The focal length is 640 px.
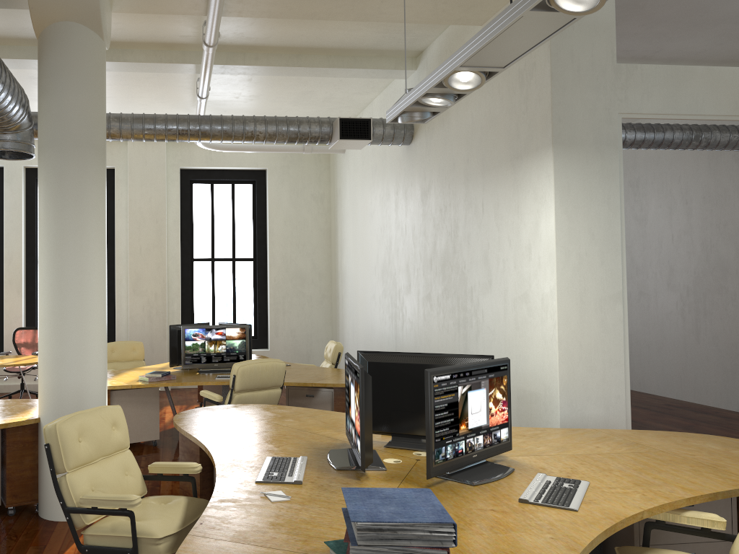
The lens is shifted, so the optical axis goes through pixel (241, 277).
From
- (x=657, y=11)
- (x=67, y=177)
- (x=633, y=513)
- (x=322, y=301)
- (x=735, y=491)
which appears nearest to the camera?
(x=633, y=513)

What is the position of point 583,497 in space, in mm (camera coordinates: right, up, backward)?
(1503, -969, -2814)

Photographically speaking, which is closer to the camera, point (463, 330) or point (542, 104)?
point (542, 104)

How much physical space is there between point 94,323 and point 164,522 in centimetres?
199

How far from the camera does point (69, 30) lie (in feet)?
15.7

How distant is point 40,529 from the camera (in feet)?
14.9

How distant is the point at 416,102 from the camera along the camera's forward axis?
167 inches

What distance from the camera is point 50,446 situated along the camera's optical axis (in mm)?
3286

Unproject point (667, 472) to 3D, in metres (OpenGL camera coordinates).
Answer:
(2.13, -0.98, -3.20)

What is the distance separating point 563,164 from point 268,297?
281 inches

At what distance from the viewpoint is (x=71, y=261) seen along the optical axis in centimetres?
475

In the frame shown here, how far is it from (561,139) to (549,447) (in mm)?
2440

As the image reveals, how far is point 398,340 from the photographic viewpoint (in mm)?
8254

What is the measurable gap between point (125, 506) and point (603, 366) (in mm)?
3805

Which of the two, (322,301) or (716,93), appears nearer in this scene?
(716,93)

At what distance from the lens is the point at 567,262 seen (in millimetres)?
4869

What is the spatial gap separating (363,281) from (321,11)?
16.1ft

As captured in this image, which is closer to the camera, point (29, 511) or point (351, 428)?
point (351, 428)

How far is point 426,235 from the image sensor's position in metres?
7.33

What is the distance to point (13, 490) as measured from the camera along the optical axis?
4.80 metres

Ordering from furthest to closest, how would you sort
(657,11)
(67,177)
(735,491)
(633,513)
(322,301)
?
(322,301), (657,11), (67,177), (735,491), (633,513)

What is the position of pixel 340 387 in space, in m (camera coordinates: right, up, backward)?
(1.02, -1.14, -6.59)

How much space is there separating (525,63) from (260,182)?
6.88 metres
